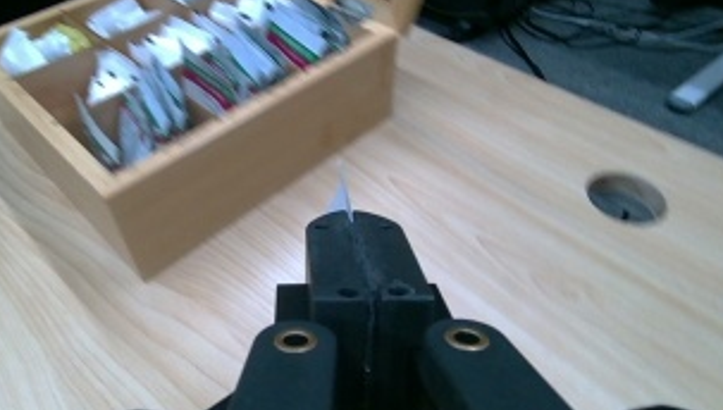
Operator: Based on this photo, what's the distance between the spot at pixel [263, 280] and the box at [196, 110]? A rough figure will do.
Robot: Straight line: 111 mm.
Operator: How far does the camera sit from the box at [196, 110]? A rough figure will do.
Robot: It's 308 mm away.
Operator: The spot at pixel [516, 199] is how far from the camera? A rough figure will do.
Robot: That's 363 mm.
